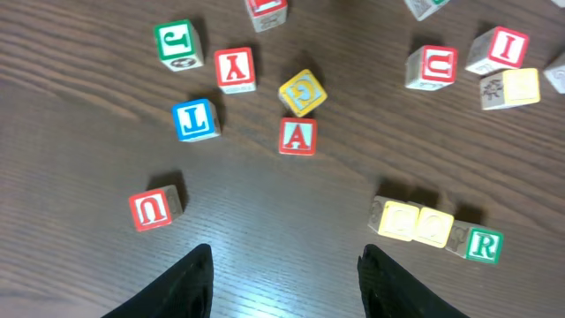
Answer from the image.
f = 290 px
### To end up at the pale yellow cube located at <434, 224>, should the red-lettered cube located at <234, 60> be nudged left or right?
right

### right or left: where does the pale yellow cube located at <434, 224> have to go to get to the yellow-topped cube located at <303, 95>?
left

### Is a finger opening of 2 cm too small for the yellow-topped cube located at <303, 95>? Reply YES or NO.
YES

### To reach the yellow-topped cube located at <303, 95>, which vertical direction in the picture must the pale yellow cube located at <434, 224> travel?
up

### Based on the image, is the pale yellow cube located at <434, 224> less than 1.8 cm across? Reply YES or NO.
NO

